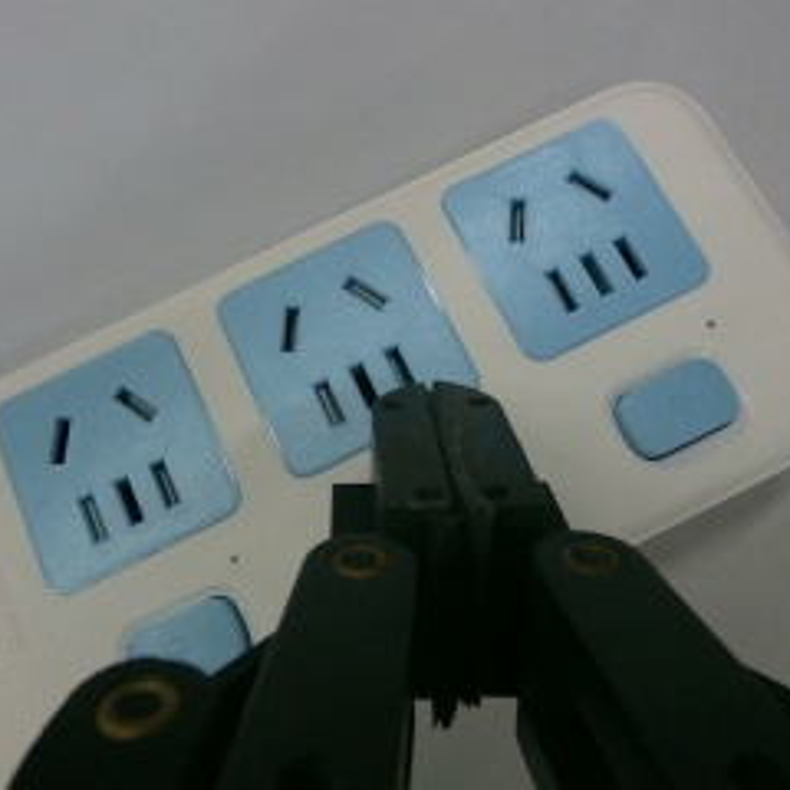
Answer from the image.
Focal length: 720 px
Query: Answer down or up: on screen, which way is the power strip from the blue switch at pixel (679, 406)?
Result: down
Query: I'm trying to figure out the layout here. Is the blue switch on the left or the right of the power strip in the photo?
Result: right
